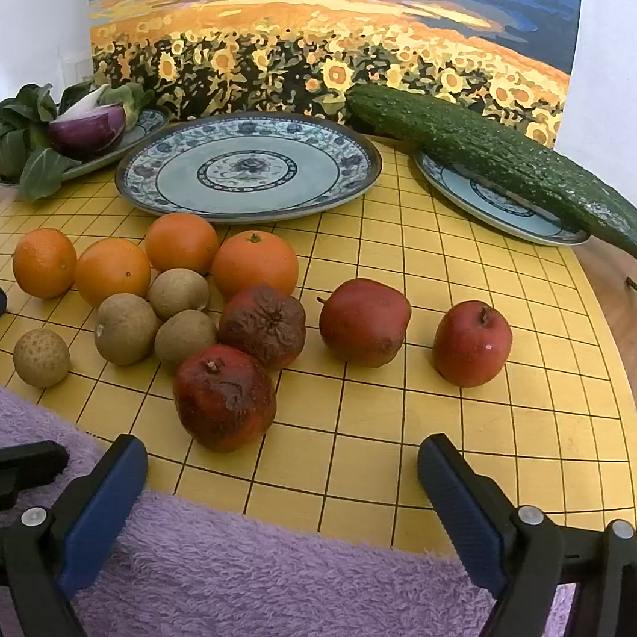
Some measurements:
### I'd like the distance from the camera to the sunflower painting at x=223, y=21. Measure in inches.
9.8 inches from the camera.

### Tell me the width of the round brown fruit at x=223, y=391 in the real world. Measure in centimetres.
Around 2.9 centimetres, I'd say.

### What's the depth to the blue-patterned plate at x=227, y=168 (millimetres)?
It's 234 millimetres away.

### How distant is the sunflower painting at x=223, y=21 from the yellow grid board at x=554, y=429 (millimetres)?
Around 395 millimetres.

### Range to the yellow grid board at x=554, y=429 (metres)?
I'd say 0.121 metres.

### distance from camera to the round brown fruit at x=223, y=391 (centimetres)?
10.0 centimetres.

